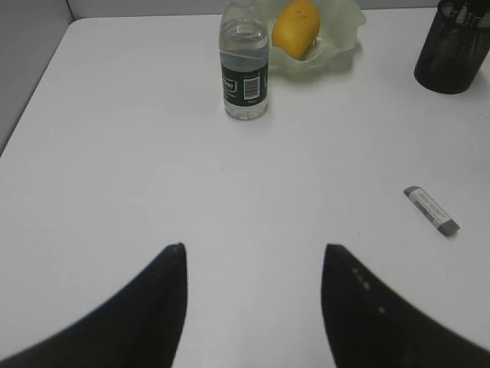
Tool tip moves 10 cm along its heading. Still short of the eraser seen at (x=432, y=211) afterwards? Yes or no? yes
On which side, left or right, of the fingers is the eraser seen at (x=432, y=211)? right
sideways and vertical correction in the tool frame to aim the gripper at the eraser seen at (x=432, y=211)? 19.0 cm to the right / 10.4 cm down
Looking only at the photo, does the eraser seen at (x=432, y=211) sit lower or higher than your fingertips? higher
